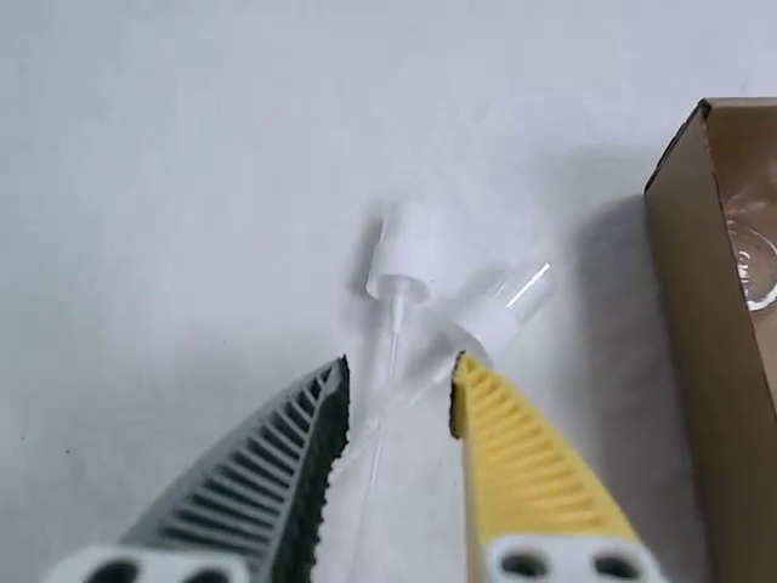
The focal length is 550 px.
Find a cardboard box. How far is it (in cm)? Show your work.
Position in the image: (710, 191)
Edge pixels: (710, 100), (710, 550)
Span in the image = 550 - 100 = 450 px
Physical span: about 16.7 cm
Depth = focal length * physical span / span in the image = 550 * 16.7 / 450 = 20.4 cm
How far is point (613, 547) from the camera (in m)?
0.08
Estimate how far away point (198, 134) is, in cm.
31.2
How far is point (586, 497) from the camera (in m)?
0.09
